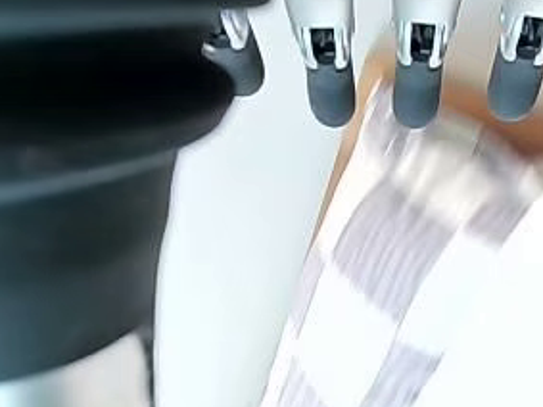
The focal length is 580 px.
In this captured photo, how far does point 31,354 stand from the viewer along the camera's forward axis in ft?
0.222

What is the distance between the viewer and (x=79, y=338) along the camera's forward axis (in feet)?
0.228

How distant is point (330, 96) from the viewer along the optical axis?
177 millimetres

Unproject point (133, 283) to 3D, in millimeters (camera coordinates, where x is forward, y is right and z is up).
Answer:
(72, -16, -10)

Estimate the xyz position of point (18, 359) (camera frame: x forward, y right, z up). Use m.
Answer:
(0.067, -0.027, -0.017)

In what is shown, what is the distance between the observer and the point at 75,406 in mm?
73

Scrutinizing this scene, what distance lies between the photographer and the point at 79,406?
0.239 ft

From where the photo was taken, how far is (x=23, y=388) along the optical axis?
0.069 m

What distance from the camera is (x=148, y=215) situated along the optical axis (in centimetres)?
7.1

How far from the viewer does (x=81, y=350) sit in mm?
70

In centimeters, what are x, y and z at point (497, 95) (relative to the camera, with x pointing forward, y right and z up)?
(16.5, 6.6, 3.2)

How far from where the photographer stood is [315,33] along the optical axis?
0.505ft

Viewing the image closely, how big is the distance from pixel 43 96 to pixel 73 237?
15 mm

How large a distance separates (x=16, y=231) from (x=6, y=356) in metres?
0.015
